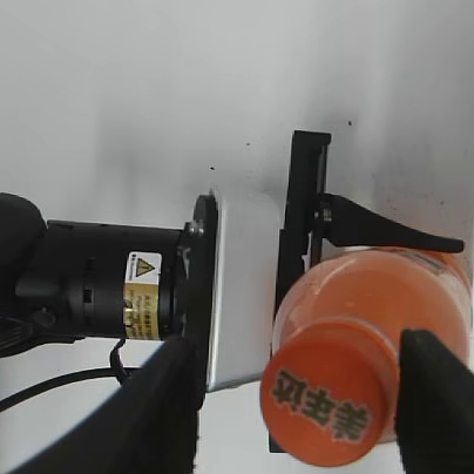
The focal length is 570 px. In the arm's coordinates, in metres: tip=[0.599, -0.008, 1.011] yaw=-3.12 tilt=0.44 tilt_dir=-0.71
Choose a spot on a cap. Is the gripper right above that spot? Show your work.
Cap: pixel (329, 392)
Going straight down, the gripper lands at: (299, 374)
Error right in the picture: about 0.006 m
Error up in the picture: about -0.003 m
Picture right, in the arm's axes = (cos(yaw), sin(yaw)) = (cos(-3.12), sin(-3.12)) = (-1.000, -0.022)
Picture up, in the arm's axes = (-sin(yaw), cos(yaw)) = (0.022, -1.000)
Move = error right * picture right + error up * picture up = 0.006 * (-1.000, -0.022) + (-0.003) * (0.022, -1.000) = (-0.006, 0.003) m
Goal = tip + move = (0.599, -0.008) + (-0.006, 0.003) = (0.593, -0.005) m
Distance to move = sqrt((-0.006)^2 + 0.003^2) = 0.007 m
Lined up (within 0.02 m)? 0.007 < 0.02, so yes
